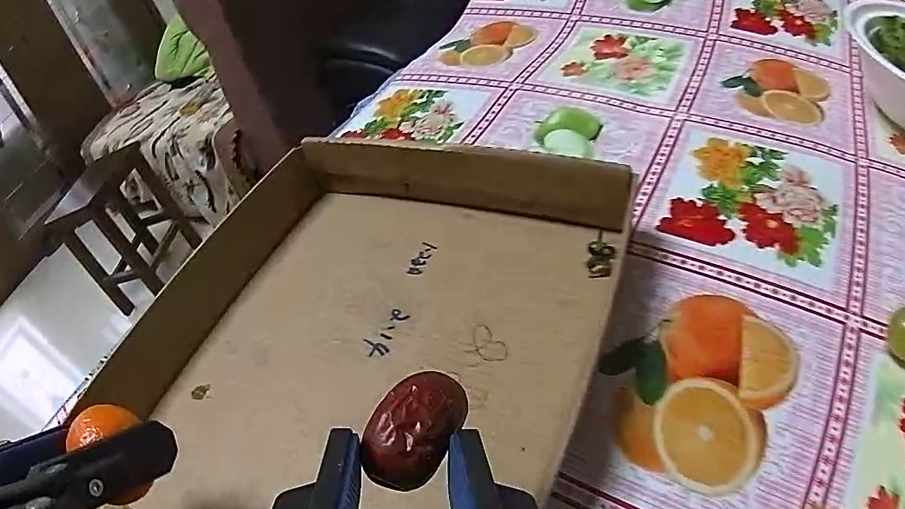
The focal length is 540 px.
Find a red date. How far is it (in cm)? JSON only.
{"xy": [407, 432], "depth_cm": 12.1}
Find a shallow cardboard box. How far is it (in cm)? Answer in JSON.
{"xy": [272, 342], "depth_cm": 26.2}
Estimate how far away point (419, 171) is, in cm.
28.7
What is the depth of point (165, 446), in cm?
16.2
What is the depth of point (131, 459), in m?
0.149
